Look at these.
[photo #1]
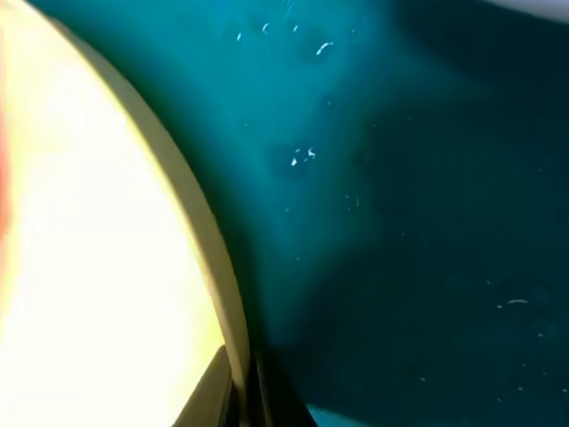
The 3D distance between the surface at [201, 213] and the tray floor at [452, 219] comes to 50 mm.
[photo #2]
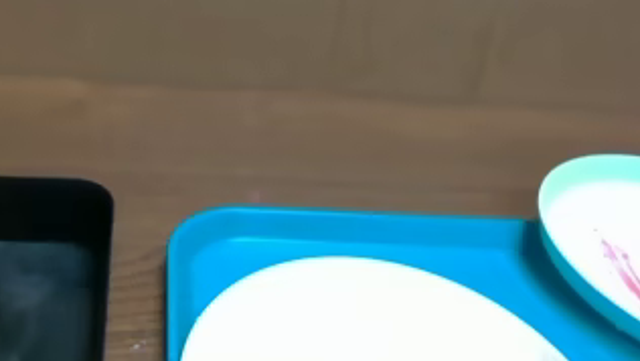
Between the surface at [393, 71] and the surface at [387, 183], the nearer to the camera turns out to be the surface at [387, 183].
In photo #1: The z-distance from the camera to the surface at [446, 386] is 83 mm.
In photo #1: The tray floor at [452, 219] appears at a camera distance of 77 mm.
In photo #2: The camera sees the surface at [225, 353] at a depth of 301 mm.
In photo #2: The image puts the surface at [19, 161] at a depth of 442 mm.
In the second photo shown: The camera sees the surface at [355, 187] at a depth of 495 mm.
